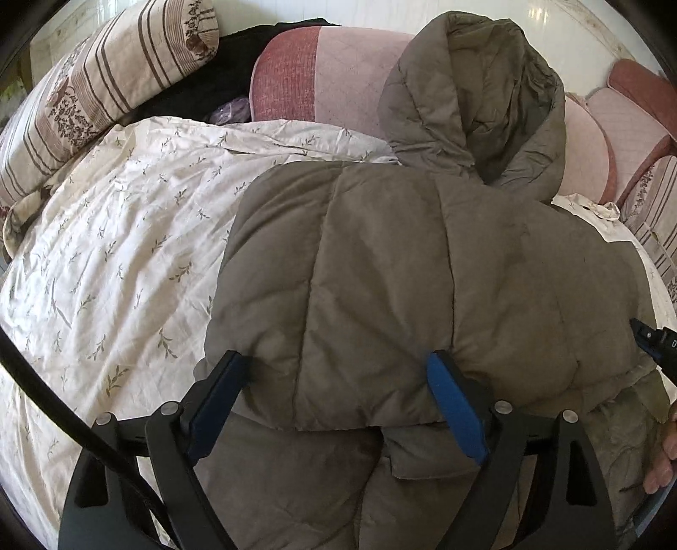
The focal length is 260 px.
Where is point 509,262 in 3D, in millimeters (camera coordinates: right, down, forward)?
(92, -11, 117)

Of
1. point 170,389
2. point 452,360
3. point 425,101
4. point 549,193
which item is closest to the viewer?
point 452,360

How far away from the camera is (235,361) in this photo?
96 mm

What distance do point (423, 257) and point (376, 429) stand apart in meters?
0.087

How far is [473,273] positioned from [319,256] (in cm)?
7.6

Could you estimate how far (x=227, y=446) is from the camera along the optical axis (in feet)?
0.323

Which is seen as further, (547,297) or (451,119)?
(451,119)

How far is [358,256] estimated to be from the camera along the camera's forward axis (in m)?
0.125

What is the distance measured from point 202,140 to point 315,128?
15.7 centimetres

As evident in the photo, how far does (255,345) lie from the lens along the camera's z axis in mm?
107

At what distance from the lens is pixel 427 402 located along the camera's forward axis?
0.316 ft

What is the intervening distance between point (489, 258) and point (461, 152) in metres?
0.186

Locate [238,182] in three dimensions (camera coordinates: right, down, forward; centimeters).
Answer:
(-11.2, -11.5, 26.6)

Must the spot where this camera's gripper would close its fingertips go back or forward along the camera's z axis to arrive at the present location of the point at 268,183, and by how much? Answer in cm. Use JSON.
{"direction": "forward", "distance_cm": 3.1}

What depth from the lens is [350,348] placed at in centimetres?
10.4

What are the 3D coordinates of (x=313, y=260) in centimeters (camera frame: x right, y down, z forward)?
(-1.1, -1.1, 12.5)

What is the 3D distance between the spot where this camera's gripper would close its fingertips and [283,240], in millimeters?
63

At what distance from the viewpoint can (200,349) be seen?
159 mm

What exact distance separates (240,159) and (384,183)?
0.712 feet

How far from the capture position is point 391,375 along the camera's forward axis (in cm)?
10.1

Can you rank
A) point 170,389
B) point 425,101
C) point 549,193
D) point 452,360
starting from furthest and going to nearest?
point 549,193, point 425,101, point 170,389, point 452,360

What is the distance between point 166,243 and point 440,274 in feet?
0.765

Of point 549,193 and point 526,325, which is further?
point 549,193

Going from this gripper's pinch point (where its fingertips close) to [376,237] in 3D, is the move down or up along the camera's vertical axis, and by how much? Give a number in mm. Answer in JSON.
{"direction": "up", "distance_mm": 58}

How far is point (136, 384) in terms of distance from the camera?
131mm

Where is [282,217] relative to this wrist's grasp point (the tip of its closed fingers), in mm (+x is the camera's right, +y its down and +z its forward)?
(-30, -72, 11)

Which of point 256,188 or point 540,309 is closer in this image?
point 540,309
